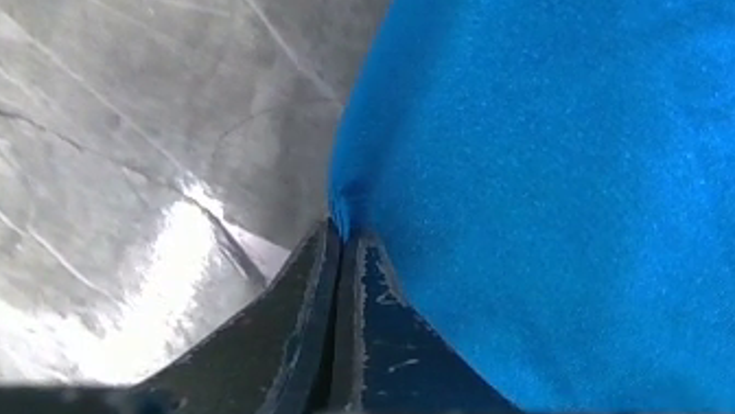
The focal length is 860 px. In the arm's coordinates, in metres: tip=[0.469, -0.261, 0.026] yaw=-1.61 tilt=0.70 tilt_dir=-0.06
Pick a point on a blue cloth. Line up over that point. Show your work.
Blue cloth: pixel (714, 128)
Where the gripper would land: (349, 234)
Gap right in the picture ~ 0.066 m
Gap up in the picture ~ 0.021 m
Picture right, in the arm's axes = (cos(yaw), sin(yaw)) = (cos(-1.61), sin(-1.61)) = (-0.039, -0.999)
Picture up, in the arm's axes = (-sin(yaw), cos(yaw)) = (0.999, -0.039)
Move = gap right * picture right + gap up * picture up = 0.066 * (-0.039, -0.999) + 0.021 * (0.999, -0.039) = (0.018, -0.067) m
New position = tip + move = (0.469, -0.261) + (0.018, -0.067) = (0.487, -0.328) m
Length of the move = sqrt(0.018**2 + (-0.067)**2) = 0.069 m
Lined up already (within 0.02 m)? 0.069 >= 0.02, so no
